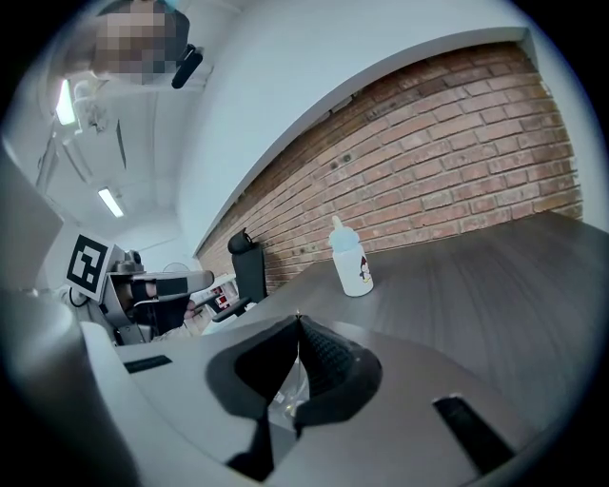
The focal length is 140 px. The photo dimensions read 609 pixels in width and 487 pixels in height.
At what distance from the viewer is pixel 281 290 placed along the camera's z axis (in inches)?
25.29

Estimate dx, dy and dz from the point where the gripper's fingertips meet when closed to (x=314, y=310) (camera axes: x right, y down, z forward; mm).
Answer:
(43, 135, 285)

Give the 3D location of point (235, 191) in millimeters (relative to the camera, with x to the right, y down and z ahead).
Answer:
(-501, -407, 990)

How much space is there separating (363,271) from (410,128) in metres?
0.563

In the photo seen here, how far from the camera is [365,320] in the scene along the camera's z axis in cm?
27.3

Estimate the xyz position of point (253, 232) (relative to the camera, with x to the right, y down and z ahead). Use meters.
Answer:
(-0.422, -0.112, 1.212)

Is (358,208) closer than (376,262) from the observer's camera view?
No

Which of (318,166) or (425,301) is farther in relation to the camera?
(318,166)

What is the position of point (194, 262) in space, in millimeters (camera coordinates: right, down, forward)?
(-2999, 466, 3454)

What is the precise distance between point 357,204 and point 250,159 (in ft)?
2.151

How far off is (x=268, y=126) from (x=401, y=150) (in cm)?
61.8

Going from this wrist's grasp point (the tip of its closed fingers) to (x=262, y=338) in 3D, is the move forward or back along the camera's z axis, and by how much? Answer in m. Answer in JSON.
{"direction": "back", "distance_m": 0.033}

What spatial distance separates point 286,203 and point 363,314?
2.463 feet

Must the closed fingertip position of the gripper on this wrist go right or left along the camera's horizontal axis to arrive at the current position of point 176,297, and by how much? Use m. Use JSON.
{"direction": "left", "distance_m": 0.145}

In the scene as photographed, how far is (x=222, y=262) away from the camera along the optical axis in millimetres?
2088

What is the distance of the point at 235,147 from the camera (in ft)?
2.634

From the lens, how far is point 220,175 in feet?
3.389

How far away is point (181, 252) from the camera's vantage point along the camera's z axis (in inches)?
127.07

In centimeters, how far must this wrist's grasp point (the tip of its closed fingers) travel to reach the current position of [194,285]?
13.8

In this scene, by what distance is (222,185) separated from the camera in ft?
3.474

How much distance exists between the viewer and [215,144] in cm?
94.9

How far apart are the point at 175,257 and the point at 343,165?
4.417m

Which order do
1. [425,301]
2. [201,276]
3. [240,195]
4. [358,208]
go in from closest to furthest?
[201,276] → [425,301] → [358,208] → [240,195]

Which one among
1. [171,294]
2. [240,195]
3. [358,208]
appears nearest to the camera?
[171,294]

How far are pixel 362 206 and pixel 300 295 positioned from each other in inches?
18.12

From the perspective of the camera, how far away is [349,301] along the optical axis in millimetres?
362

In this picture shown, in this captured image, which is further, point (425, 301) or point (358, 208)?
point (358, 208)
